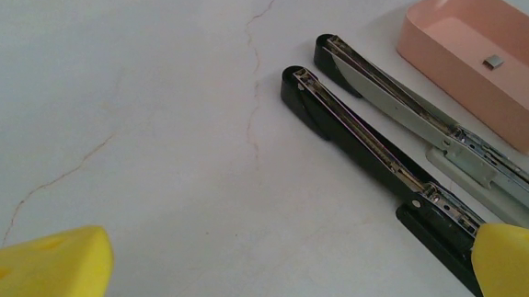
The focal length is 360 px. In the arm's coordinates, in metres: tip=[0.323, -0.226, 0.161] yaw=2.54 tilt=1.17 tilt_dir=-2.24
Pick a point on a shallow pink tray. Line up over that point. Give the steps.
Shallow pink tray: at (460, 27)
Where the gripper would land: below the image
Error right in the image ≈ 0.220 m
Error up in the image ≈ 0.309 m
Image right, in the arm's axes = (cos(yaw), sin(yaw)) = (cos(2.54), sin(2.54)) = (-0.824, 0.566)
Image up, in the arm's axes = (-sin(yaw), cos(yaw)) = (-0.566, -0.824)
Move = error right · image right + error up · image up = 0.220 · (-0.824, 0.566) + 0.309 · (-0.566, -0.824) = (-0.356, -0.130) m
New position = tip + move = (0.323, -0.226) + (-0.356, -0.130) = (-0.033, -0.356) m
Distance to move = √((-0.356)² + (-0.130)²) = 0.379 m
Lined up to begin with (within 0.02 m)? 0.379 ≥ 0.02, so no
